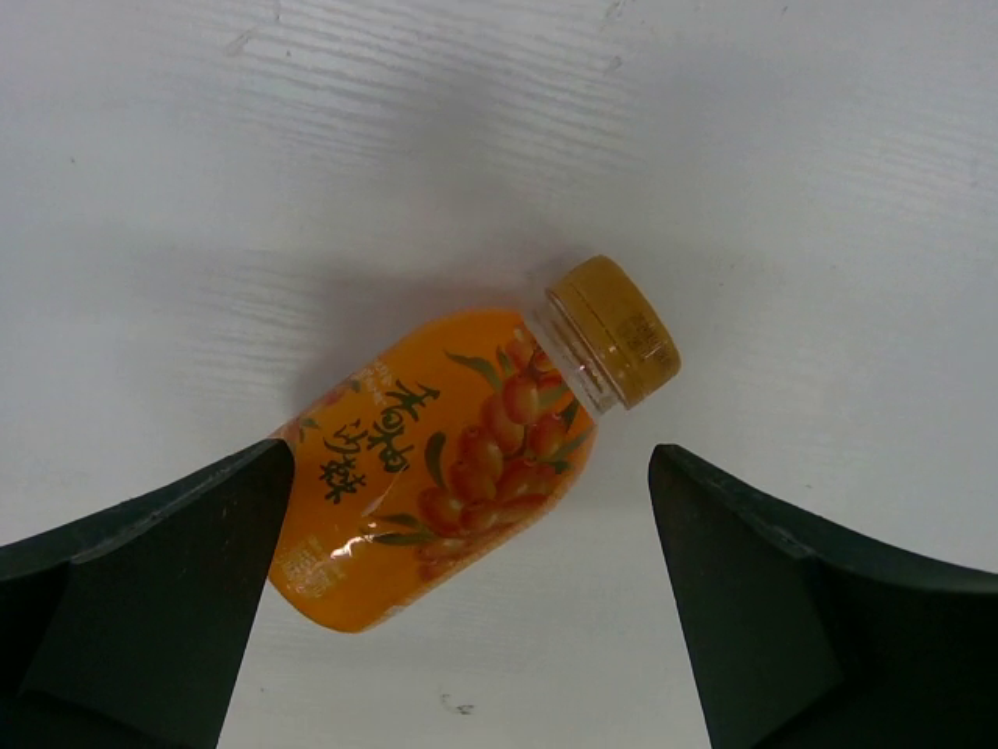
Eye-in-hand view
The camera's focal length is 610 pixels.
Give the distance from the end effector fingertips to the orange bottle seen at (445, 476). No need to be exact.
11 mm
